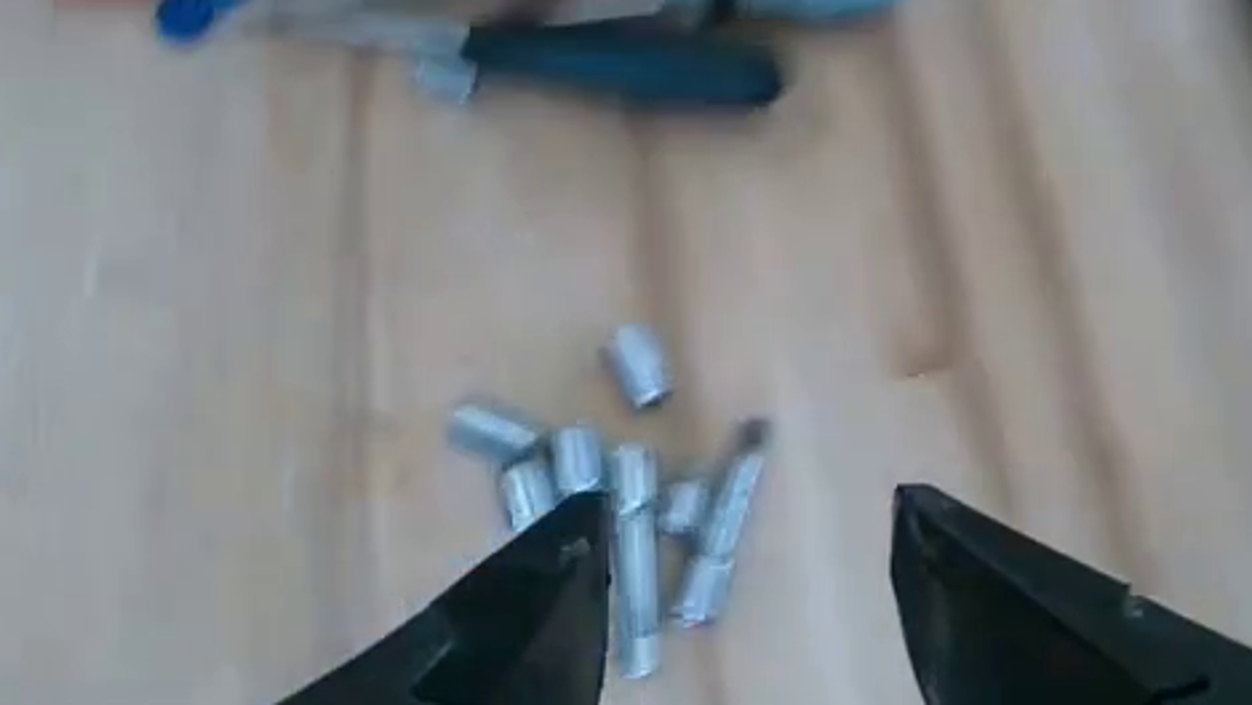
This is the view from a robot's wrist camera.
Q1. How long is the dark handle near (647,68) please? (Unit: inches) Round it. Answer in JSON.
A1. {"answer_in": 4}

Q2. How much distance separates the camera from the dark handle near (647,68)? (Unit: inches) Round it. Answer in JSON.
A2. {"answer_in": 12}

Q3. Teleop here, how wide is the dark handle near (647,68) so I can set the jaws? (Unit: inches) Round it. Answer in JSON.
A3. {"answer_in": 1}

